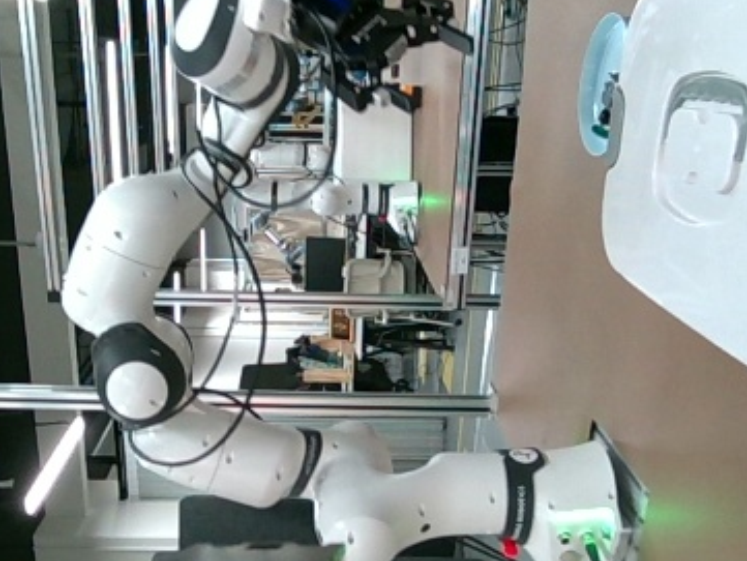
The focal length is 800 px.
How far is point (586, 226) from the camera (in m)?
1.196
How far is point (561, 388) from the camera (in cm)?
129.1
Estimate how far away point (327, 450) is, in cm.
109.4
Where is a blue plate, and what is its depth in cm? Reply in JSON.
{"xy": [603, 56], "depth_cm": 111.1}
